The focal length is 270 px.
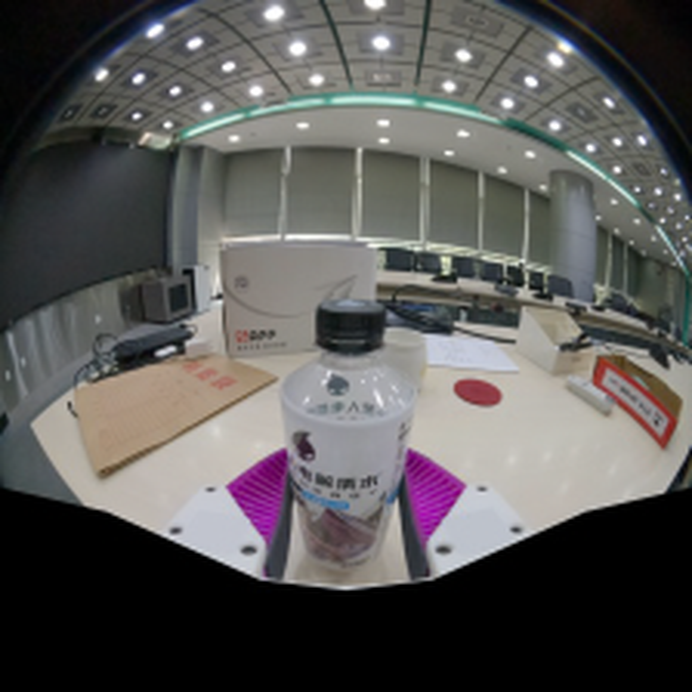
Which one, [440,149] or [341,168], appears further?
[341,168]

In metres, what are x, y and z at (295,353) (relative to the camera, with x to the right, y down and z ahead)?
(-0.108, 0.019, 0.548)

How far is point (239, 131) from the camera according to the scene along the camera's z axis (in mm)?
3030

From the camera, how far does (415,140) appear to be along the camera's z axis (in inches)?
138.49

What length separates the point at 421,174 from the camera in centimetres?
446.4

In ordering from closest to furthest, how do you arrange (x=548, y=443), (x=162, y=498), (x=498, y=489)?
(x=162, y=498), (x=498, y=489), (x=548, y=443)

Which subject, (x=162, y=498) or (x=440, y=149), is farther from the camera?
(x=440, y=149)

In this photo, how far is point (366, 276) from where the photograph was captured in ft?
1.770

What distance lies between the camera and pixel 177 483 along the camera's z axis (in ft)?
0.679

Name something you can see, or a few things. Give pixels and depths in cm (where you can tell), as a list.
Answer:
- pale table (526,434): 30.3 cm
- white box (298,298): 50.9 cm
- flat brown cardboard sheet (162,403): 33.2 cm
- clear plastic bottle (344,434)
- black cap (350,322)

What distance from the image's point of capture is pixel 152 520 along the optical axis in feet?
0.505

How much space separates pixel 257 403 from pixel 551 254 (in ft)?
17.373

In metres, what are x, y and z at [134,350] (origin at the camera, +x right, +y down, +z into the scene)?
(-0.452, 0.013, 0.436)

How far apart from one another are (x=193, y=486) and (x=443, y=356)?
0.518m

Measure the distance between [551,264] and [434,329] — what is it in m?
4.773

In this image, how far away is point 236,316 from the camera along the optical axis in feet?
1.587

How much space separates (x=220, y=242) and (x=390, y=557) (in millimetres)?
5586

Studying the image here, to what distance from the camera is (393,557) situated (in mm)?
162
